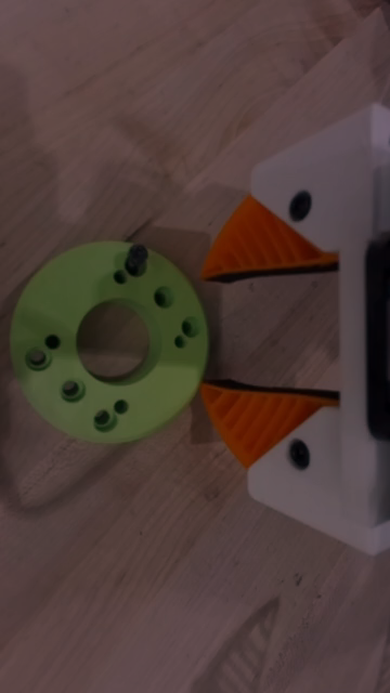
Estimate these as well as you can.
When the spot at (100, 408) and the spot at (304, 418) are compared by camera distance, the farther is the spot at (100, 408).
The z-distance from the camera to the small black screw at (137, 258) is 17.1 cm.
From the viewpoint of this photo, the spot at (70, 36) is 18.2 cm away.
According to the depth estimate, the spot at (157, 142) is 20.0 cm from the camera.
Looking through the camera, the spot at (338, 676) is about 25.1 cm away.
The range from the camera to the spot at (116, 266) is 17.2 cm.
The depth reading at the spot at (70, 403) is 16.2 cm.
